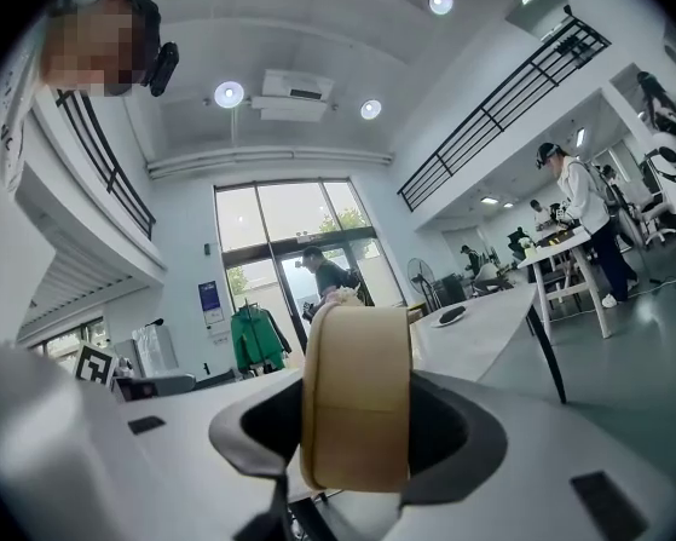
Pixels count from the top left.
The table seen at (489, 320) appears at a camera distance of 45.5 cm.
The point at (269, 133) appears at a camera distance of 376.7 cm.
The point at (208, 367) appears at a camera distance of 219.0 cm.
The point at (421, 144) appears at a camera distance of 372.8 cm.
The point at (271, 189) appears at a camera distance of 388.2 cm.
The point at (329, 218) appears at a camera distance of 410.3 cm.
